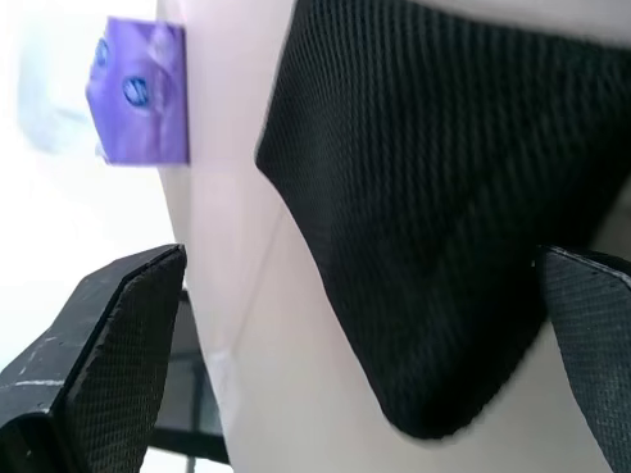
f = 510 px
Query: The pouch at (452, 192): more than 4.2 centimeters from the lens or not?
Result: Yep
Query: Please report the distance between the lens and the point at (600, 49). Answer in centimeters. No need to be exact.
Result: Roughly 8 centimeters.
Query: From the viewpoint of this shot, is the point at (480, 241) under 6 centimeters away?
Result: Nope
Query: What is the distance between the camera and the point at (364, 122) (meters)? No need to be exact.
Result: It's roughly 0.13 meters from the lens.
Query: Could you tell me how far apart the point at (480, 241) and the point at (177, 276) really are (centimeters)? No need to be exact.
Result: That's roughly 6 centimeters.
